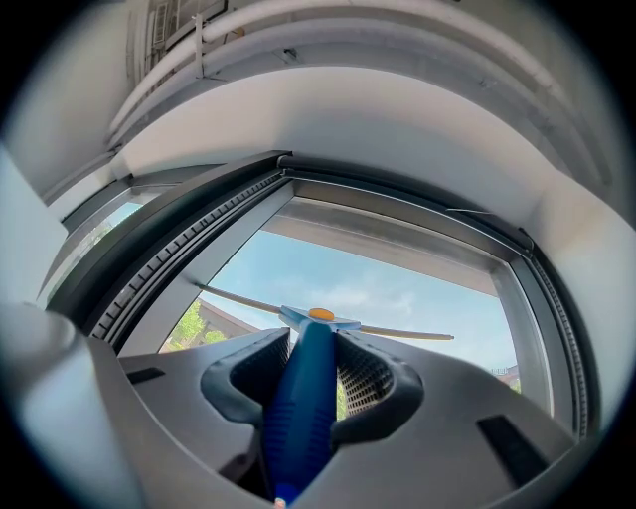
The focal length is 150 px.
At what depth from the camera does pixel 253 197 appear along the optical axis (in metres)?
0.258

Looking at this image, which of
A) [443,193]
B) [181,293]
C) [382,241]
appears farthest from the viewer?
[382,241]

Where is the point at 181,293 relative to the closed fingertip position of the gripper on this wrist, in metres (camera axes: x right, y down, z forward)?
(-0.160, -0.005, 0.045)

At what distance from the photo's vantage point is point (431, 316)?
0.933ft

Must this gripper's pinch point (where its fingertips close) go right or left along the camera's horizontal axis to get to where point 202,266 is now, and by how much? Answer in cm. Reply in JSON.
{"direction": "left", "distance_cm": 14.4}

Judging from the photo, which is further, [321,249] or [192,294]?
[321,249]

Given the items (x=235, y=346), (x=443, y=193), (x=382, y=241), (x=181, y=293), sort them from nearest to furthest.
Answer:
1. (x=235, y=346)
2. (x=181, y=293)
3. (x=443, y=193)
4. (x=382, y=241)

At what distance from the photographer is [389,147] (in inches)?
12.37

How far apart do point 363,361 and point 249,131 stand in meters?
0.595

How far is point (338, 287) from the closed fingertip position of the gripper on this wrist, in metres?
0.251

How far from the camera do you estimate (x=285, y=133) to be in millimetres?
365

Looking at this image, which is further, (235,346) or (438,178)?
(438,178)

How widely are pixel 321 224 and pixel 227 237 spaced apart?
277 millimetres

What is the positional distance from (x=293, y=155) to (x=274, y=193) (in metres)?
0.195

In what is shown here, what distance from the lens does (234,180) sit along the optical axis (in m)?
0.234

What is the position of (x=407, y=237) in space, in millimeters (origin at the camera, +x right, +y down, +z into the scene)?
(268, -52, 379)

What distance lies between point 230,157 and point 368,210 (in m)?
0.527

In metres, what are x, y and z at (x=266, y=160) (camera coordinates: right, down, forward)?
(-0.107, -0.222, 0.307)

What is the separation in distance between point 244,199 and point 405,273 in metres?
0.410

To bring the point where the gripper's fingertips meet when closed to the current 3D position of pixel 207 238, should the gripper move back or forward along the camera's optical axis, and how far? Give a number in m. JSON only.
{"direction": "forward", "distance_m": 0.074}

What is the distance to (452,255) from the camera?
353mm

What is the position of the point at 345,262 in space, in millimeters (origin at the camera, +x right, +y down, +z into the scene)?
(84, 19, 385)

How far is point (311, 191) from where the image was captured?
1.270 feet

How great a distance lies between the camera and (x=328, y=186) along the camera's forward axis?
0.362 meters

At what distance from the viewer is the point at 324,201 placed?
15.66 inches

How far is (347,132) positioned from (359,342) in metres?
0.450
